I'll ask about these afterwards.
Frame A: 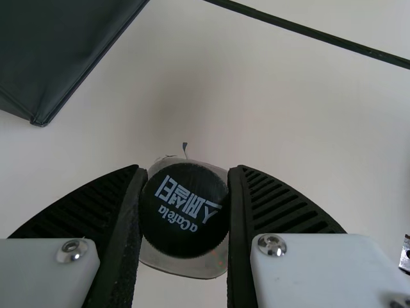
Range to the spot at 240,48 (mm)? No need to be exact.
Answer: 351 mm
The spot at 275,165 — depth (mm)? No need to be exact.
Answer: 291 mm
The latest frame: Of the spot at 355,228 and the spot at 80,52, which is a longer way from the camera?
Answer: the spot at 80,52
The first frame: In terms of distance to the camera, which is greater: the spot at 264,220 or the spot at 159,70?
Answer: the spot at 159,70
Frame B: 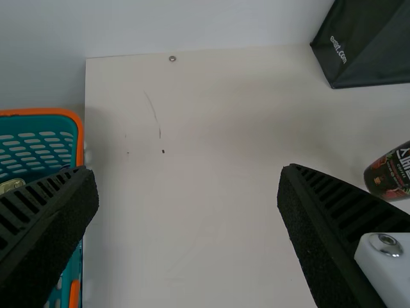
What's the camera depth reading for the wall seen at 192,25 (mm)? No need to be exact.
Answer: 471 mm
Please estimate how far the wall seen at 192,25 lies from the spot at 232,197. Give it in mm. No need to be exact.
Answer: 327 mm
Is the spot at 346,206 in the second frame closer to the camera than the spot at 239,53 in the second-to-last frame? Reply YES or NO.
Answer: YES
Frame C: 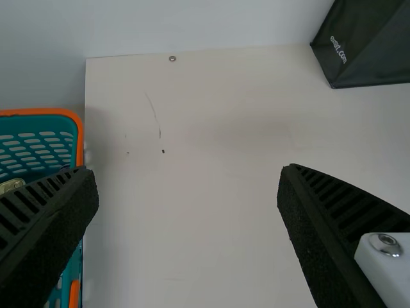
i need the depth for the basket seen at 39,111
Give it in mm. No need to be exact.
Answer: 385 mm
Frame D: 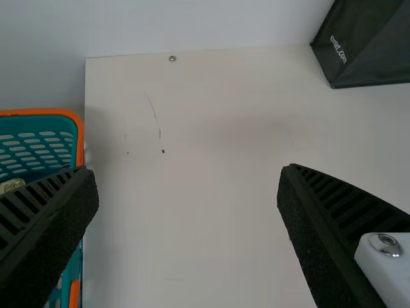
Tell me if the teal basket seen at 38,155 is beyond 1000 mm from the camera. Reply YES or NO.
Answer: NO
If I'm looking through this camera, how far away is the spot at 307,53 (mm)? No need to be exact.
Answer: 551 mm
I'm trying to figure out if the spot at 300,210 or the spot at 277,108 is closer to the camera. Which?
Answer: the spot at 300,210
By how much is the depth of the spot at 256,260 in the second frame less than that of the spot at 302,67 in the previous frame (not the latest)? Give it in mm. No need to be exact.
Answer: 171 mm
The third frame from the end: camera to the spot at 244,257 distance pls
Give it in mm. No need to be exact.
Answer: 362 mm
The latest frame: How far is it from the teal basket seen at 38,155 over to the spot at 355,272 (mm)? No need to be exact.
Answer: 541 mm
